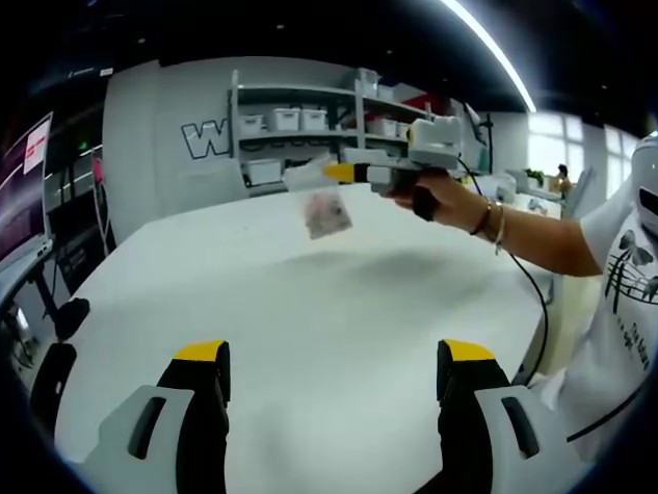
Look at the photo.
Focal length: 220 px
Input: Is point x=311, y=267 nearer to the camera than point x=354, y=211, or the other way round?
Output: point x=311, y=267
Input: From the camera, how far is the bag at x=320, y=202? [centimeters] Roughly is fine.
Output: 32 cm
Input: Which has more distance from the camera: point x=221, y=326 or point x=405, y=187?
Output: point x=405, y=187
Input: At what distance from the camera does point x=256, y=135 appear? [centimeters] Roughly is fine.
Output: 199 cm
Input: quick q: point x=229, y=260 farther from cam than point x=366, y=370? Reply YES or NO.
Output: YES
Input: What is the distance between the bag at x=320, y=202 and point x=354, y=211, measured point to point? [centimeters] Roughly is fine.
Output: 34 cm
